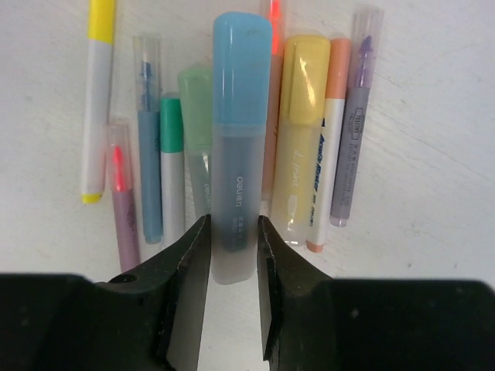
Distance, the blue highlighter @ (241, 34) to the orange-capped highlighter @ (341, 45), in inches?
2.8 inches
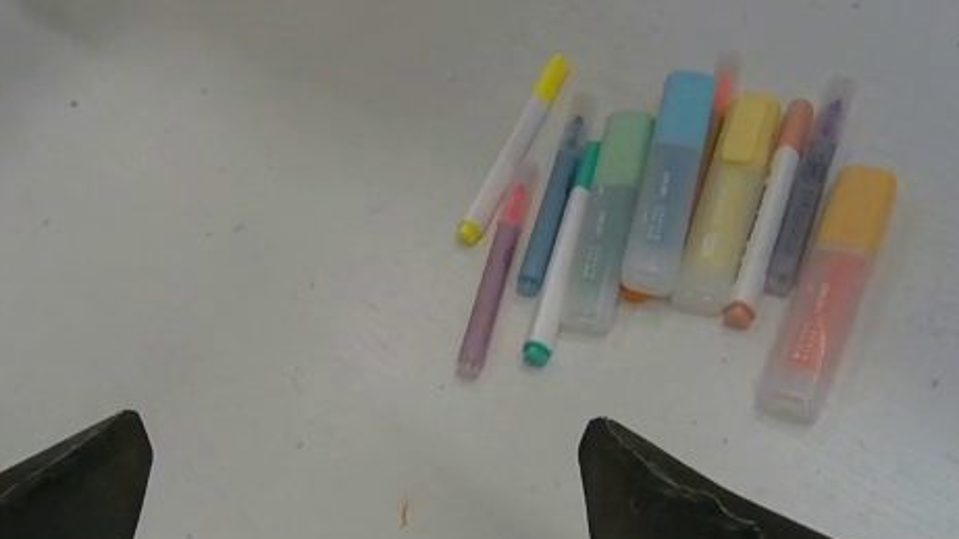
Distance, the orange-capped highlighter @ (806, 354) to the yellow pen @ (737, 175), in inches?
3.7 inches
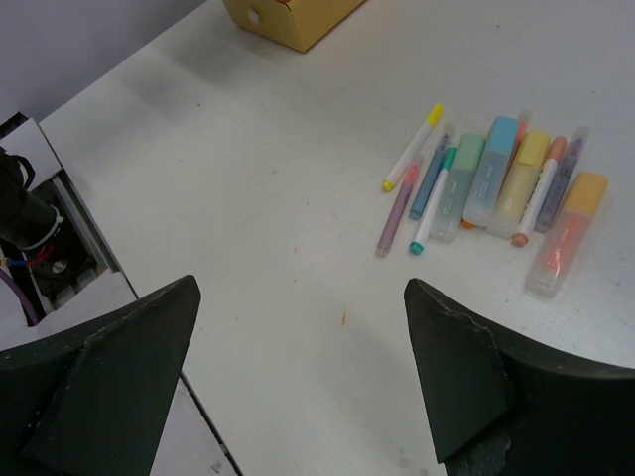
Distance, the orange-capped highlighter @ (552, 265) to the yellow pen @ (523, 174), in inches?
3.6 inches
